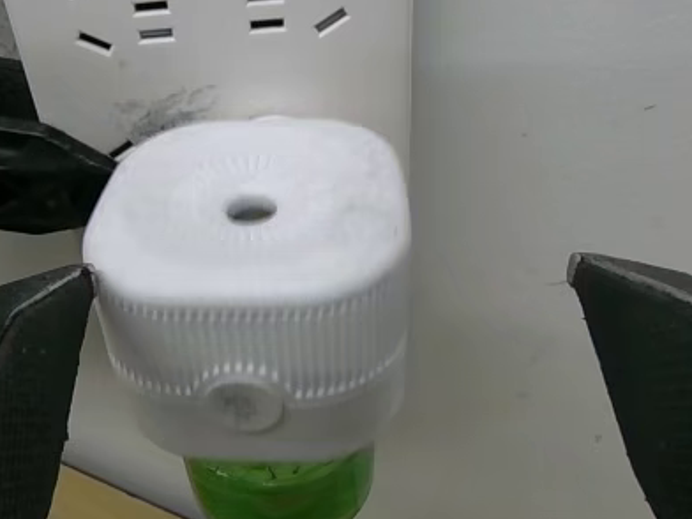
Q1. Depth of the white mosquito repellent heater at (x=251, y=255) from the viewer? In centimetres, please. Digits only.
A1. 10.7

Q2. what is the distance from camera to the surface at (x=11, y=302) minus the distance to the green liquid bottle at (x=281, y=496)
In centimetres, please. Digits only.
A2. -6.6

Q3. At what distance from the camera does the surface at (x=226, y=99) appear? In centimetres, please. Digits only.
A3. 15.1

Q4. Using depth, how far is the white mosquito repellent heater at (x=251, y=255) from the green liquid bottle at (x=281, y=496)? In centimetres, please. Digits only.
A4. 6.1

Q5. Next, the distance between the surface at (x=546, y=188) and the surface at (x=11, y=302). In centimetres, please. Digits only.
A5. 16.1

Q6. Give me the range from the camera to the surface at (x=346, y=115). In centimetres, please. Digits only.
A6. 15.6

